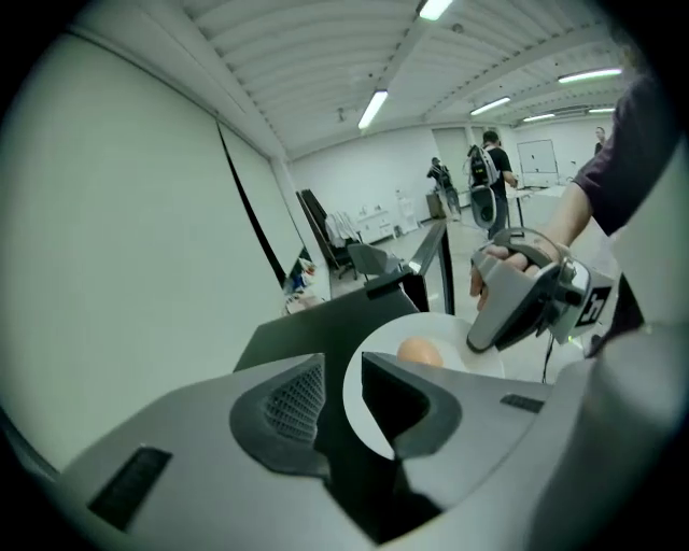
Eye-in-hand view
Q1. the depth at point (447, 183)? I need it in m. Just the number.
A1. 3.47

Q2. What's the range from the camera to point (300, 220)? I need it in m. Just the number.
A2. 3.27

Q3. How far into the scene is point (373, 234), counting from the camera? I need it in m. Just the number.
A3. 4.12

